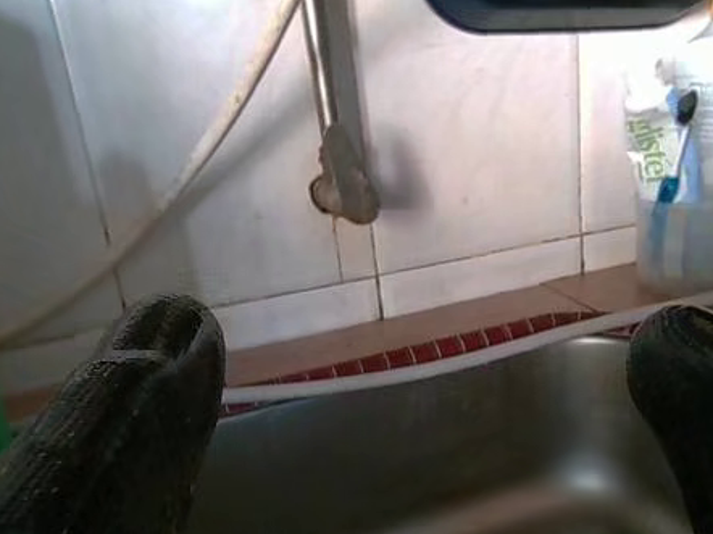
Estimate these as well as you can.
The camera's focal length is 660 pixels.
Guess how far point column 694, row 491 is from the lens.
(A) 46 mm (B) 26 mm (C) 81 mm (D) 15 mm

C

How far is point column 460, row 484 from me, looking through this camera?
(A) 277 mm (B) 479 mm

B

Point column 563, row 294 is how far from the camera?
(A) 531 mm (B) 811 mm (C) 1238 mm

A

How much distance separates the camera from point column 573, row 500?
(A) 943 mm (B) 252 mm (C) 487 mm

C

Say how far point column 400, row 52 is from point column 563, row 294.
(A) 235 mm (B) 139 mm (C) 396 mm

A

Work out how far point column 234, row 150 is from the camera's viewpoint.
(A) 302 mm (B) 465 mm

B

